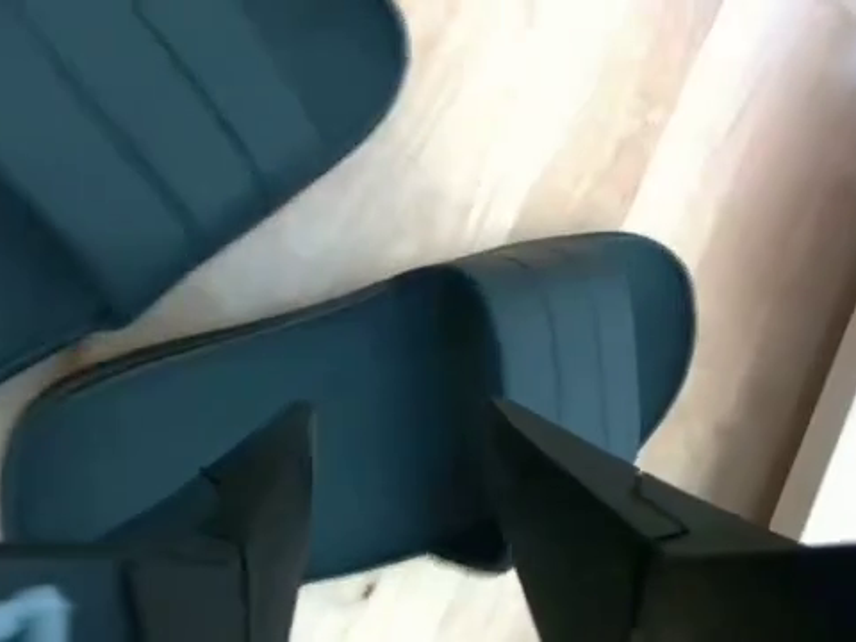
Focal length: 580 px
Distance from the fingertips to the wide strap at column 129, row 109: 4 in.
